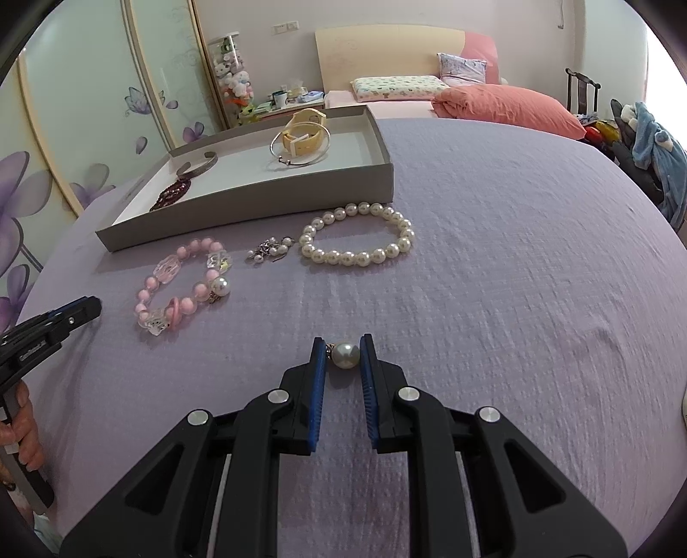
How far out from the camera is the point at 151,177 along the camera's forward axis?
0.298m

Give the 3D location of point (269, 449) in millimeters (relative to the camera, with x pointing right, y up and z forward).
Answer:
(-18, -41, 53)

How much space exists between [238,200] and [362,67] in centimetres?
205.1

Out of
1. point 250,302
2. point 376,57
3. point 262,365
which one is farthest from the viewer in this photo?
point 376,57

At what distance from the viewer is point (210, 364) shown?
131 millimetres

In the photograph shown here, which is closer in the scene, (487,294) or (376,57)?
(487,294)

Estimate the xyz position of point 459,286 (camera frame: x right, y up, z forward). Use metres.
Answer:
(0.068, -0.005, 0.145)

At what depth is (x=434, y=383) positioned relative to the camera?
4.43 inches

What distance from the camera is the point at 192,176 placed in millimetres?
300

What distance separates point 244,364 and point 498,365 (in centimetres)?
13.2

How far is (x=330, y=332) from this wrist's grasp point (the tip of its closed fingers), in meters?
0.014

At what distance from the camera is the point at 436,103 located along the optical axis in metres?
1.159

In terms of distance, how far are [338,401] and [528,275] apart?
13.9cm

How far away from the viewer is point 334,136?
1.016 feet

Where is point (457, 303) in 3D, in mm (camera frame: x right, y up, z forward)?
(64, -14, 139)

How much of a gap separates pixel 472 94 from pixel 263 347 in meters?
1.234

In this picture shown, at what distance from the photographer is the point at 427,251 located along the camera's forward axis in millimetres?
166

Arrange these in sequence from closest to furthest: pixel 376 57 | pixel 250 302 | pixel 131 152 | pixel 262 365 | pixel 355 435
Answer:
pixel 355 435 < pixel 262 365 < pixel 250 302 < pixel 131 152 < pixel 376 57

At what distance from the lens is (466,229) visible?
0.575ft

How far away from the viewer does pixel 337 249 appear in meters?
0.176

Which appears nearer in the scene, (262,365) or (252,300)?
(262,365)

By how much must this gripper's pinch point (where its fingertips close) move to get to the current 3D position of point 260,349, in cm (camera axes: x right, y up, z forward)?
(-4.5, -0.1, 0.6)

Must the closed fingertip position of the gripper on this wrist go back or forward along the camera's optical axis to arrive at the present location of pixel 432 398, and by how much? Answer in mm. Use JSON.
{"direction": "back", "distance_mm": 59}

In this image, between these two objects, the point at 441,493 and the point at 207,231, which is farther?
the point at 207,231

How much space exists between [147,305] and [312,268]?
13.6 centimetres

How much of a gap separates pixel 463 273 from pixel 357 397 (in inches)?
3.76

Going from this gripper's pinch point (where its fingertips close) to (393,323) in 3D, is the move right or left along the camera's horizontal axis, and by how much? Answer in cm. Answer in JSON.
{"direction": "right", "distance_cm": 2.5}
